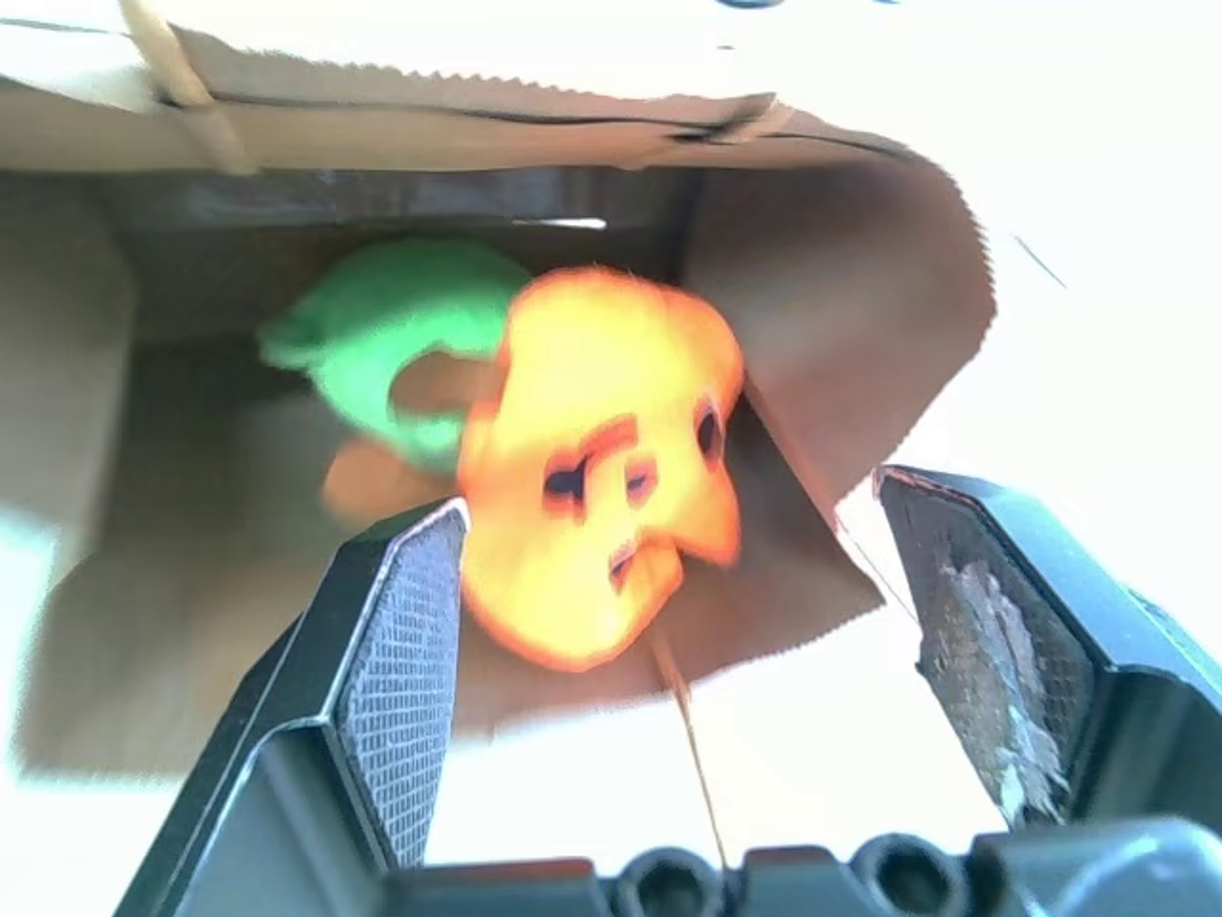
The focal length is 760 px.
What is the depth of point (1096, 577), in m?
0.067
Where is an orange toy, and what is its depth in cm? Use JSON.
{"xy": [592, 469], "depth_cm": 16.3}
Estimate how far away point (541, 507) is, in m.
0.161
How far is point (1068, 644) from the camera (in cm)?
6.4
